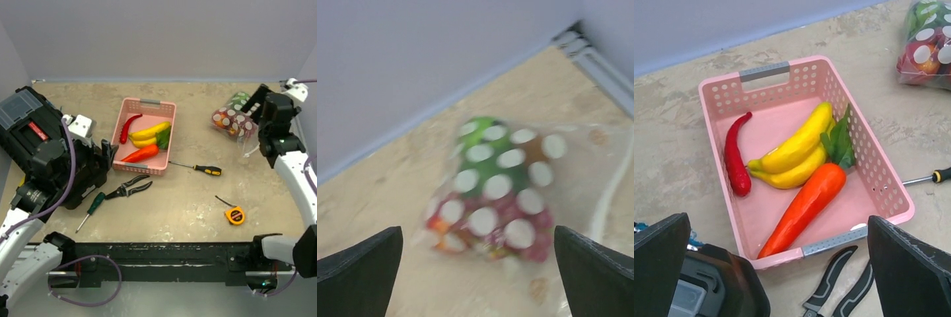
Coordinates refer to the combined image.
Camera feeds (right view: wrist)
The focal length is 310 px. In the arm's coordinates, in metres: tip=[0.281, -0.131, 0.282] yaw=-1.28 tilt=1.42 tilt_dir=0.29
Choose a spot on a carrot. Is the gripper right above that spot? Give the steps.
Carrot: pixel (803, 204)
Spot straight below the gripper: (785, 310)
Error right in the image ≈ 0.023 m
Error up in the image ≈ 0.123 m
Image right, in the arm's axes = (cos(yaw), sin(yaw)) = (cos(-1.28), sin(-1.28)) = (0.287, -0.958)
Image up, in the arm's axes = (-sin(yaw), cos(yaw)) = (0.958, 0.287)
Move = error right × image right + error up × image up = 0.023 × (0.287, -0.958) + 0.123 × (0.958, 0.287) = (0.124, 0.013) m
Target = tip + move = (0.281, -0.131) + (0.124, 0.013) = (0.405, -0.118) m
Distance to move = √(0.124² + 0.013²) = 0.125 m
Lined up (within 0.02 m)? 0.125 ≥ 0.02, so no
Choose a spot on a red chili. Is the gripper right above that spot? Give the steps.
Red chili: pixel (734, 156)
Spot straight below the gripper: (785, 310)
Error right in the image ≈ -0.078 m
Error up in the image ≈ 0.207 m
Image right, in the arm's axes = (cos(yaw), sin(yaw)) = (cos(-1.28), sin(-1.28)) = (0.287, -0.958)
Image up, in the arm's axes = (-sin(yaw), cos(yaw)) = (0.958, 0.287)
Move = error right × image right + error up × image up = -0.078 × (0.287, -0.958) + 0.207 × (0.958, 0.287) = (0.176, 0.134) m
Target = tip + move = (0.281, -0.131) + (0.176, 0.134) = (0.457, 0.003) m
Distance to move = √(0.176² + 0.134²) = 0.221 m
Lined up (within 0.02 m)? 0.221 ≥ 0.02, so no
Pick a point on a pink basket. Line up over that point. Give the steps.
Pink basket: pixel (803, 75)
Spot straight below the gripper: (785, 310)
Error right in the image ≈ 0.028 m
Error up in the image ≈ 0.344 m
Image right, in the arm's axes = (cos(yaw), sin(yaw)) = (cos(-1.28), sin(-1.28)) = (0.287, -0.958)
Image up, in the arm's axes = (-sin(yaw), cos(yaw)) = (0.958, 0.287)
Move = error right × image right + error up × image up = 0.028 × (0.287, -0.958) + 0.344 × (0.958, 0.287) = (0.338, 0.072) m
Target = tip + move = (0.281, -0.131) + (0.338, 0.072) = (0.619, -0.059) m
Distance to move = √(0.338² + 0.072²) = 0.346 m
Already lined up (within 0.02 m)? 0.346 ≥ 0.02, so no
